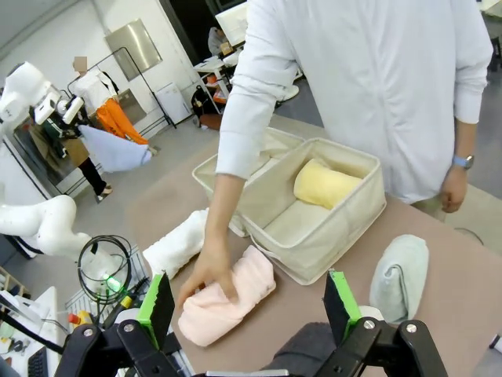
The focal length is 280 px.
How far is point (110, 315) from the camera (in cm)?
85.1
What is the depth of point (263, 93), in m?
0.554
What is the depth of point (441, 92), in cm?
43.3
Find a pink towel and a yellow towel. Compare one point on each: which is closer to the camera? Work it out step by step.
Pink towel: pixel (209, 316), depth ≈ 51.6 cm
Yellow towel: pixel (323, 186), depth ≈ 63.9 cm
Depths: 51.6 < 63.9
Answer: pink towel
